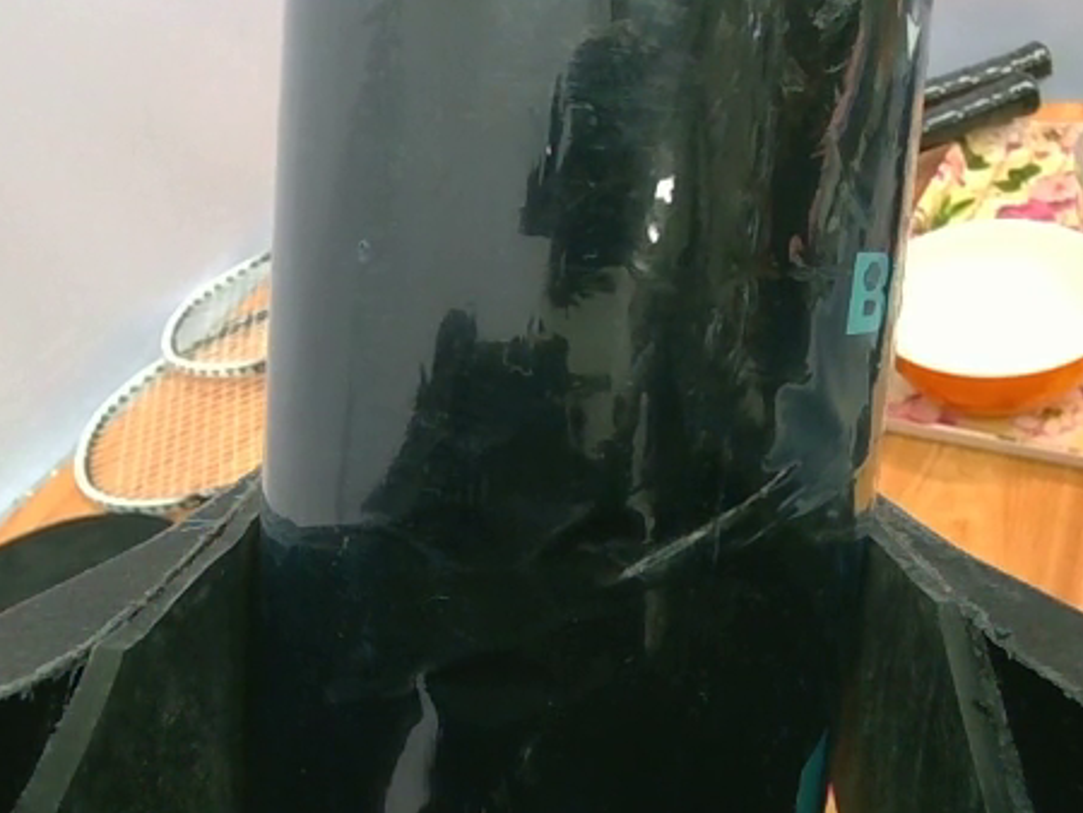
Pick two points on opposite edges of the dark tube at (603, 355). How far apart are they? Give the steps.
True size ≈ 6.0 cm
Edge pixels: (272, 338), (875, 370)
Apparent size = √((875 − 272)² + (370 − 338)²) = 604 px
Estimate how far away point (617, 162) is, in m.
0.089
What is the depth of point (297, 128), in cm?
9.9
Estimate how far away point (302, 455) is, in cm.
10.2
